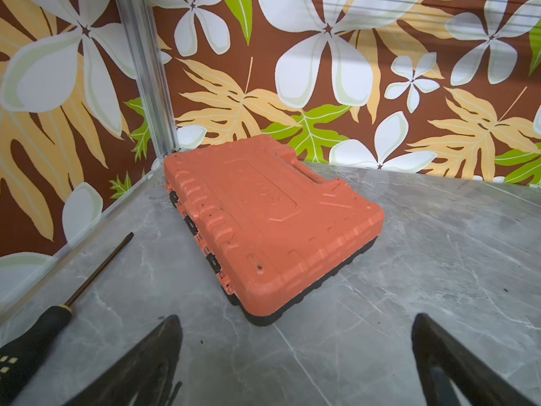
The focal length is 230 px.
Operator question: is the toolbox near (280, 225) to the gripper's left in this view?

Yes

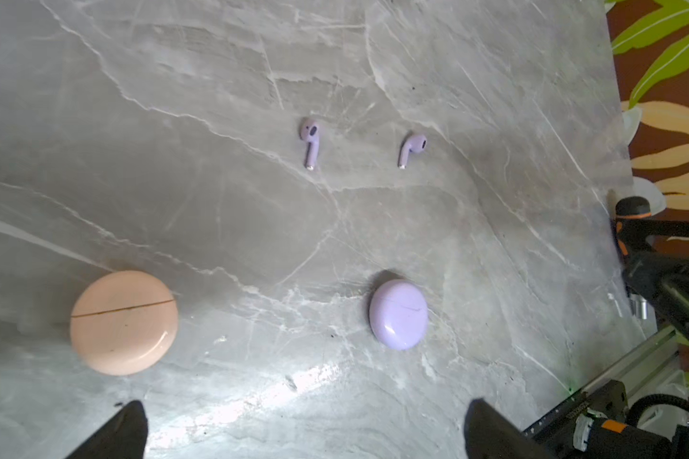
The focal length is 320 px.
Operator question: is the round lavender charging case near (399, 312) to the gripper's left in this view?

No

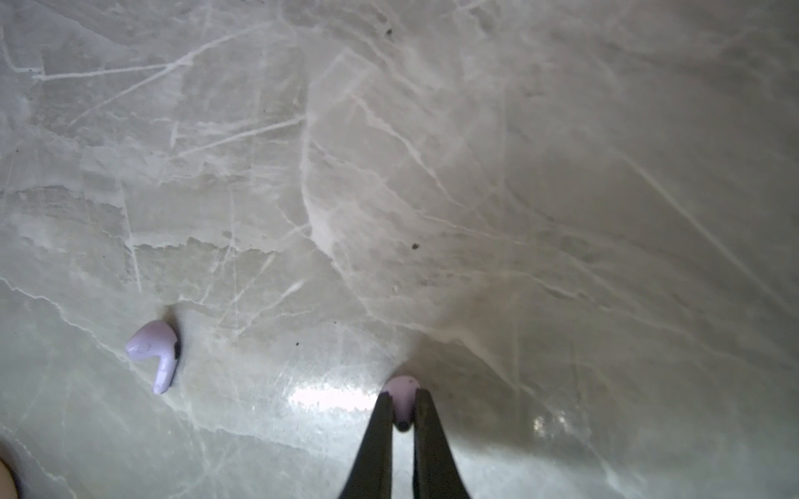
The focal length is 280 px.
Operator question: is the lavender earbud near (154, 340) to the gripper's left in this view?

Yes

